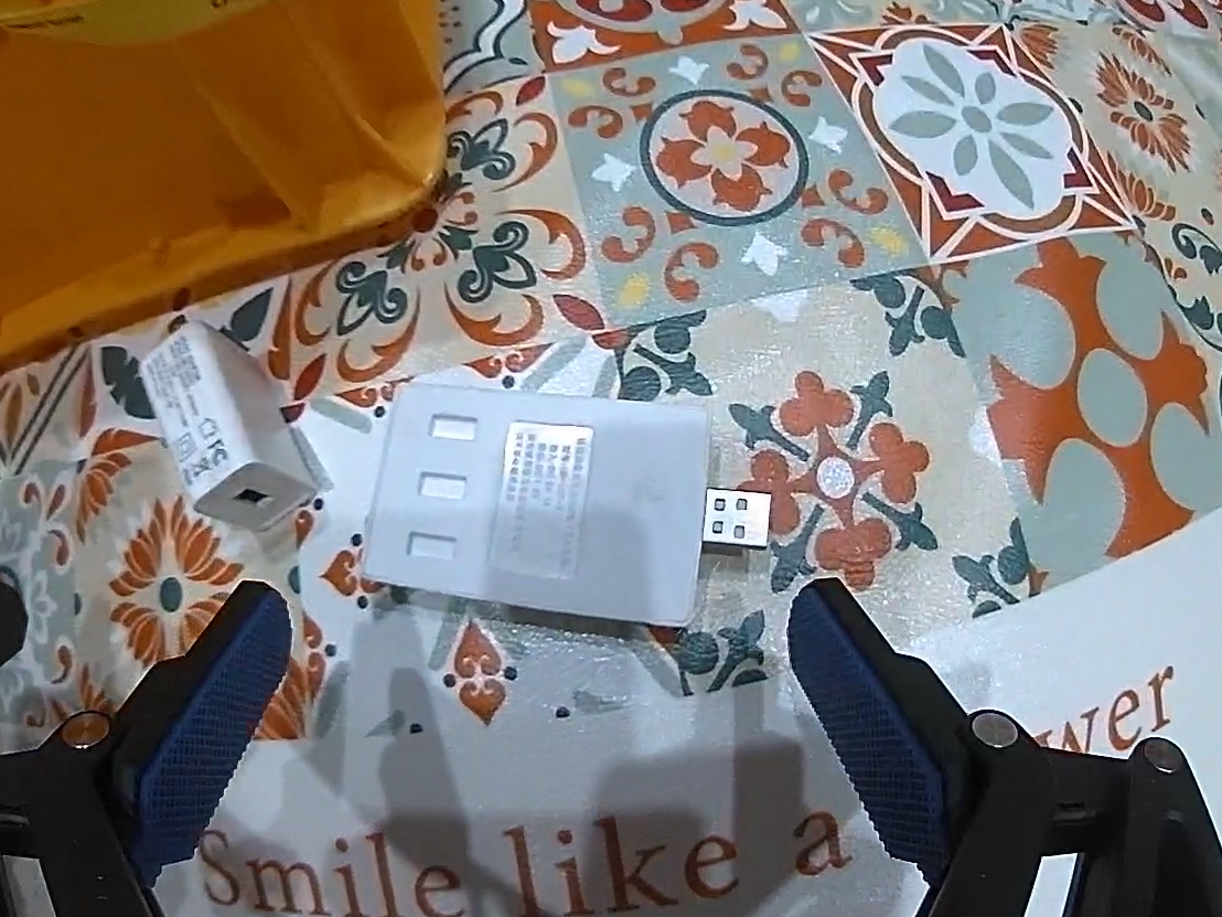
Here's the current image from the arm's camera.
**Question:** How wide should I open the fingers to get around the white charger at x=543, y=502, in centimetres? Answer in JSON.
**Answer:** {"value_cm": 4.7}

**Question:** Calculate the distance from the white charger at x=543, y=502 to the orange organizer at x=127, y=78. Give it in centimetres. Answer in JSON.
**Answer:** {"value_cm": 14.1}

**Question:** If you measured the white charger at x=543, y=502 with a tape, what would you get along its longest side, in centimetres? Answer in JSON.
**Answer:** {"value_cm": 8.8}

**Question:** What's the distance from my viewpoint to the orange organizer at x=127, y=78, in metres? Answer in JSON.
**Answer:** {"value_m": 0.127}

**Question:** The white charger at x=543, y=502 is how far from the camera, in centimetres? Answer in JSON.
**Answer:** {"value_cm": 14.7}

